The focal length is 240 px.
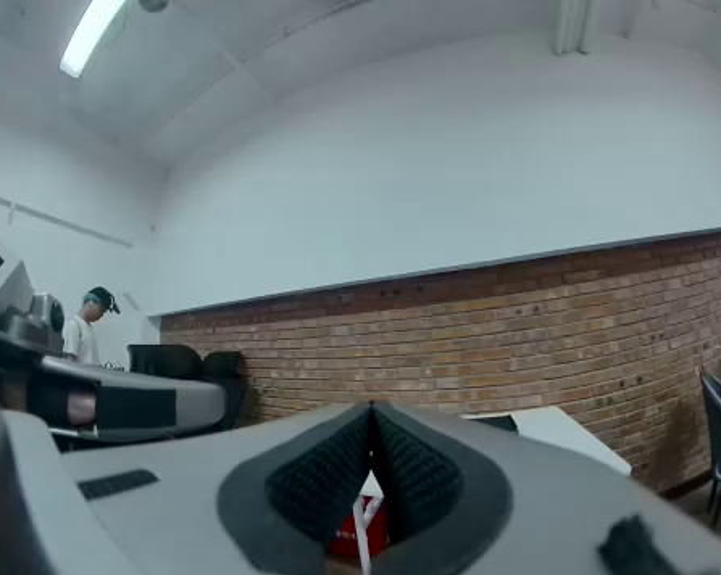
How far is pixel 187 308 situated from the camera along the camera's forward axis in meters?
1.684

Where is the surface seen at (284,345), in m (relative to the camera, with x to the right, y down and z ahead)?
(-0.460, 0.352, 1.432)

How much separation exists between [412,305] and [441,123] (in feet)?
3.328

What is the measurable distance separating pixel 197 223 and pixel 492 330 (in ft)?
7.475

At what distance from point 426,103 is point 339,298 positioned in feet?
4.146

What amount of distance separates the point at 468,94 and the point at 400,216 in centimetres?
89.4

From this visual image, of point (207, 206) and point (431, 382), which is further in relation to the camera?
point (207, 206)

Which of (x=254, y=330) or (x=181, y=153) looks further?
(x=181, y=153)

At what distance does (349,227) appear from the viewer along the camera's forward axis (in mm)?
1238

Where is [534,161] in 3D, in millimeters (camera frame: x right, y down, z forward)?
(826, -602, 926)

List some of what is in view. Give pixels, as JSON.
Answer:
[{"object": "distant red crate", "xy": [345, 532]}]

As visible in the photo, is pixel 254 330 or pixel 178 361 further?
pixel 254 330

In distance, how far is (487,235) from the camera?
0.966 meters

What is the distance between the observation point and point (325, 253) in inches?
49.73

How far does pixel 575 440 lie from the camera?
0.523 m

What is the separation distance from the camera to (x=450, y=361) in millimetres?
1062

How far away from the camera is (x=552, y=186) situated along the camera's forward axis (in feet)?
2.890

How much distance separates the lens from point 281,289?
1335mm
